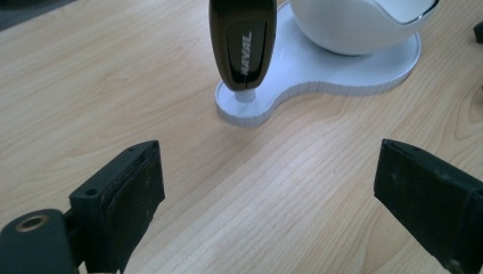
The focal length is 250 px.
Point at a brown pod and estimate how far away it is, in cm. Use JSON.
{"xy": [243, 43], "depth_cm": 16.5}
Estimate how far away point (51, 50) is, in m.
0.300
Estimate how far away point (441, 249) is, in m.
0.071
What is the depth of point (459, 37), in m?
0.294
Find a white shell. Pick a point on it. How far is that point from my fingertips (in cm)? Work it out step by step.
Where the fingertips would meet: at (262, 153), depth ~ 11.4 cm
White shell: at (359, 26), depth ~ 20.2 cm
Forward = object depth - fingertip depth = 20.2 - 11.4 = 8.8 cm
Right of the fingertips ~ 8.7 cm
Down from the fingertips ~ -9.8 cm
Total distance = sqrt(forward**2 + right**2 + down**2) = sqrt(8.8**2 + 8.7**2 + (-9.8)**2) = 15.8 cm
